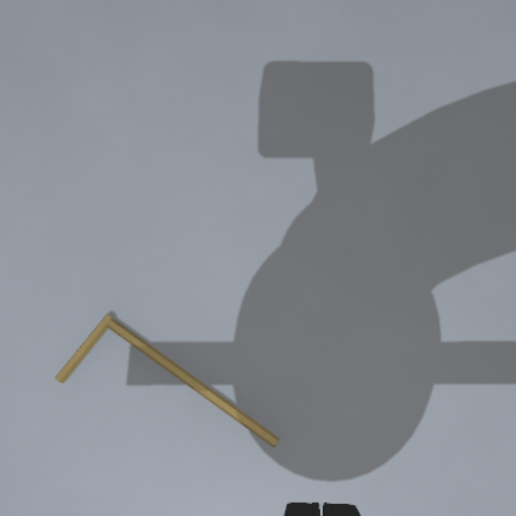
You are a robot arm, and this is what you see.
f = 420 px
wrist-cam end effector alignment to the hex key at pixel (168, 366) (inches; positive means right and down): [-2.0, -1.1]
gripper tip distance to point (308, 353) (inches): 2.3
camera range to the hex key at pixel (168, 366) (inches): 5.9
